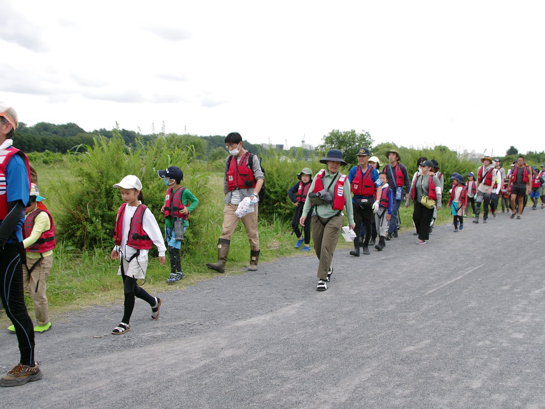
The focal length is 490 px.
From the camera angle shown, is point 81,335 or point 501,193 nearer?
point 81,335

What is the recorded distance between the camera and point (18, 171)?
3.76 meters

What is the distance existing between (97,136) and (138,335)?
5.45 metres

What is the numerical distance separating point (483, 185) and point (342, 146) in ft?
34.7

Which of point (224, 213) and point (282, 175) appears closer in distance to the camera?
point (224, 213)

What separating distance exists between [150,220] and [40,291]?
4.70 feet

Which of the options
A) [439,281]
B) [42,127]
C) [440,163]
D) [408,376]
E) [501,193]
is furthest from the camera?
[42,127]

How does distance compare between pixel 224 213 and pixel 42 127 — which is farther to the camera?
pixel 42 127

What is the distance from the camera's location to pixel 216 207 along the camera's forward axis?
36.3 ft

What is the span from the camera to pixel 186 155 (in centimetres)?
1014

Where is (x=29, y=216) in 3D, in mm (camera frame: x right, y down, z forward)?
(-2753, 138, 5525)

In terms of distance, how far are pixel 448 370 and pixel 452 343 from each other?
2.45 feet

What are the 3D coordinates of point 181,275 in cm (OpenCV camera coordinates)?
(-147, 115, 788)

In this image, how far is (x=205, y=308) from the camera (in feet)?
20.7

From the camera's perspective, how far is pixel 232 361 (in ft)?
14.7

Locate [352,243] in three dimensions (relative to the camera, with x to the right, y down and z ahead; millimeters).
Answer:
(1956, 952, 11880)

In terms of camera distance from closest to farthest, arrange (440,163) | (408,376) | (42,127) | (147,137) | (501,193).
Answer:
(408,376) → (147,137) → (501,193) → (440,163) → (42,127)

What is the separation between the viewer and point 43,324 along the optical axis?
17.6 ft

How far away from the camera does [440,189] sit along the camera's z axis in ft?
40.0

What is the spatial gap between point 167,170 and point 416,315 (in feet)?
14.0

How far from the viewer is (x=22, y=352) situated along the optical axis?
156 inches

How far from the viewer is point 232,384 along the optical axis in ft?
13.0

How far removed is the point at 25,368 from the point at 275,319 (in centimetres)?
278
